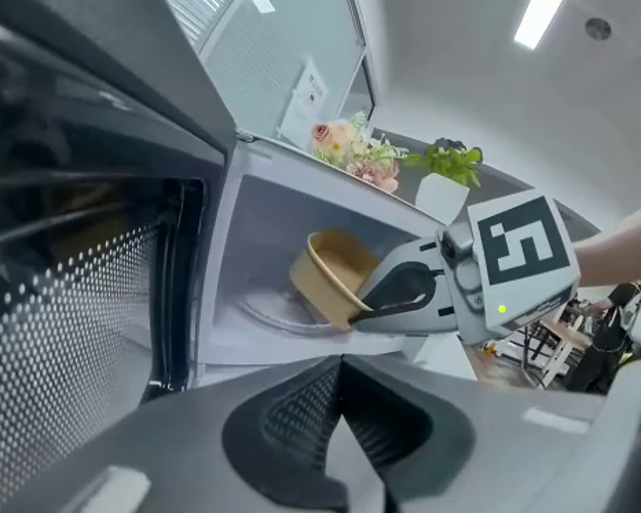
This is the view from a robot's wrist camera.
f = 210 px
Operator: Say the depth of the surface at [400, 132].
Robot: Around 218.8 centimeters
Operator: Distance from camera: which is greater, the surface at [281, 77] or the surface at [179, 289]?
Robot: The surface at [281, 77]
Operator: Depth ordering question: the surface at [373, 367] in front of the surface at [376, 81] relative to the camera? Reply YES or NO.
Robot: YES
Operator: Please verify whether the lens is less than 100 centimeters from the surface at [385, 106]. Reply YES or NO.
Robot: NO
Operator: Has the surface at [175, 365] got more than 9 centimeters of space between it and the camera? Reply YES or NO.
Robot: YES
